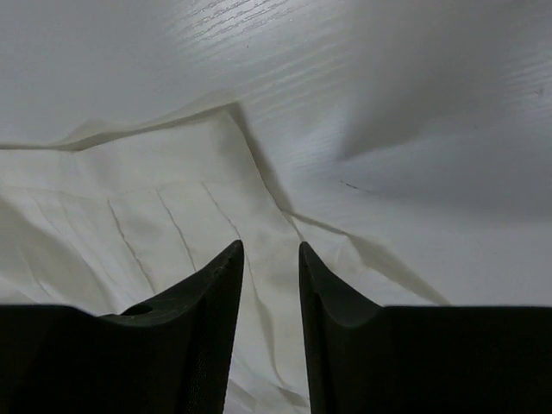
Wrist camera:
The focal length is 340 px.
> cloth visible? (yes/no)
yes
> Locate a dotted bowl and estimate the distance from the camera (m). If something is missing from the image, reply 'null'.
null
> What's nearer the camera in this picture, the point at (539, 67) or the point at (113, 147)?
the point at (539, 67)
